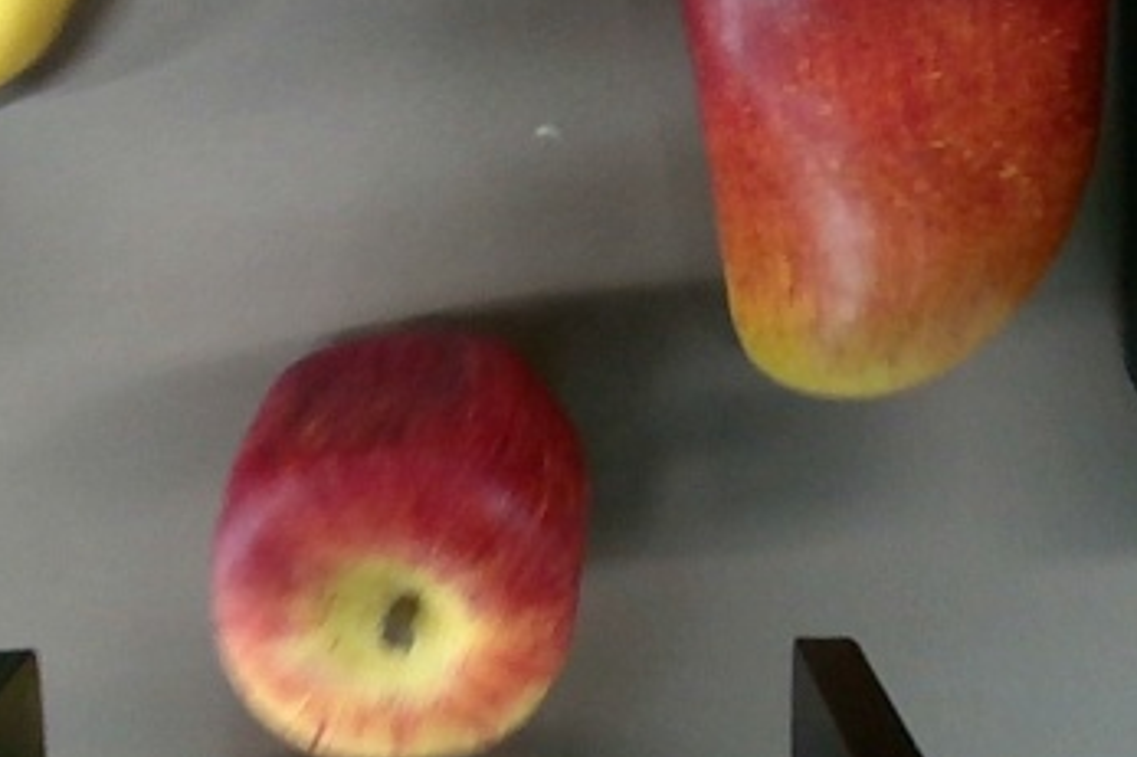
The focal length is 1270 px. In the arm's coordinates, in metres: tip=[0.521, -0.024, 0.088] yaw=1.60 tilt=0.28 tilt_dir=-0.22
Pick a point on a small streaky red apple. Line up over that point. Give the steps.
Small streaky red apple: pixel (404, 542)
Spot straight below the gripper: (456, 496)
Offset right in the picture ≈ -0.008 m
Offset up in the picture ≈ -0.006 m
Picture right, in the arm's axes = (cos(yaw), sin(yaw)) = (cos(1.60), sin(1.60)) = (-0.029, 1.000)
Picture up, in the arm's axes = (-sin(yaw), cos(yaw)) = (-1.000, -0.029)
Move = offset right · picture right + offset up · picture up = -0.008 · (-0.029, 1.000) + (-0.006) · (-1.000, -0.029) = (0.006, -0.008) m
New position = tip + move = (0.521, -0.024) + (0.006, -0.008) = (0.527, -0.032) m
Distance to move = √(0.006² + (-0.008)²) = 0.010 m
Lined up before the move (within 0.02 m)? 0.010 < 0.02, so yes
